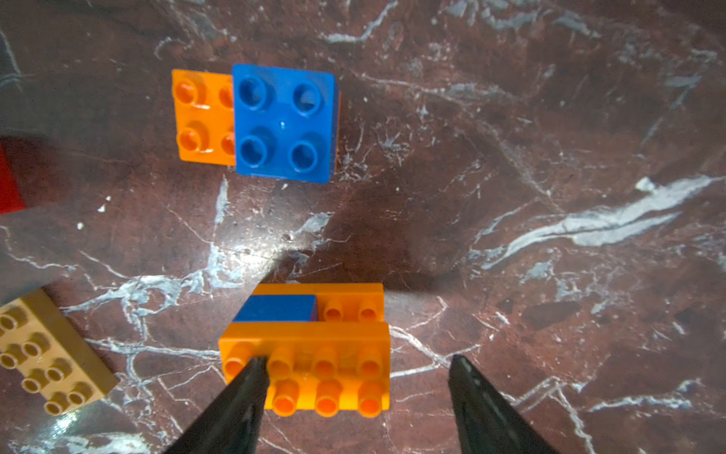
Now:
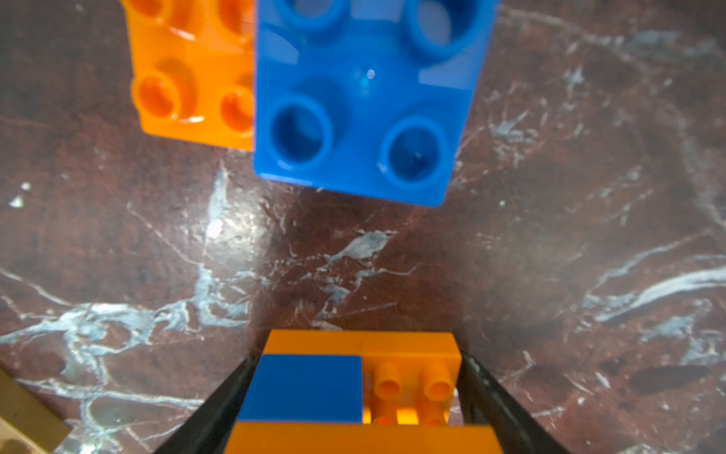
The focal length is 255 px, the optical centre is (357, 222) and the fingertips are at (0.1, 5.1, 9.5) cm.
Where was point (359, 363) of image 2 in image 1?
[313, 298]
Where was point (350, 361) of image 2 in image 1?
[307, 297]
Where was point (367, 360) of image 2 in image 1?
[320, 297]
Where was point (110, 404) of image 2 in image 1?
[148, 357]
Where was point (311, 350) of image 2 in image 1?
[282, 292]
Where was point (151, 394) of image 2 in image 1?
[177, 346]
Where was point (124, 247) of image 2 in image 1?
[164, 234]
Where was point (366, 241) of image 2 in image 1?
[315, 220]
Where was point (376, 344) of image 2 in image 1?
[326, 288]
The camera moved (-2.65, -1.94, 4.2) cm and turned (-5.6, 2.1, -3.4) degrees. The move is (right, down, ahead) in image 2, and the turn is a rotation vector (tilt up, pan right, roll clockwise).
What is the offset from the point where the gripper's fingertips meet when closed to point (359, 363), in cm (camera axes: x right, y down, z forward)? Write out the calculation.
Match in image 1: (313, 298)
Lens distortion: small
Corrected for the turn = (313, 298) rotated by (5.6, -2.1, 3.4) degrees = (301, 269)
Parallax in y = 269 - 363 = -94 px
Pixels from centre = 269 - 222 = 47 px
Depth = (focal length · move down - pixels from centre · move ahead) / parallax = (255 · (-1.94) - 47 · 4.2) / (-94) = (-494.7 - 197.4) / (-94) = -692.1 / (-94) = 7.4 cm
Right of the camera ≈ 0.1 cm
Down from the camera ≈ 3.8 cm
From the fingertips = (right, down, depth) - fingertips = (0.1, 3.8, 7.4) - (0.1, 5.1, 9.5) = (0.0, -1.3, -2.1) cm
If I closed now, would that point be between the fingertips? no
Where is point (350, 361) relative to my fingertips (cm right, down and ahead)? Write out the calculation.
Match in image 1: (307, 297)
Lens distortion: small
Corrected for the turn = (307, 297) rotated by (5.6, -2.1, 3.4) degrees = (295, 268)
Parallax in y = 268 - 361 = -93 px
Pixels from centre = 268 - 222 = 46 px
Depth = (focal length · move down - pixels from centre · move ahead) / parallax = (255 · (-1.94) - 46 · 4.2) / (-93) = (-494.7 - 193.2) / (-93) = -687.9 / (-93) = 7.4 cm
Right of the camera ≈ -0.2 cm
Down from the camera ≈ 3.7 cm
From the fingertips = (right, down, depth) - fingertips = (-0.2, 3.7, 7.4) - (0.1, 5.1, 9.5) = (-0.3, -1.4, -2.1) cm
If I closed now, would that point be between the fingertips? no
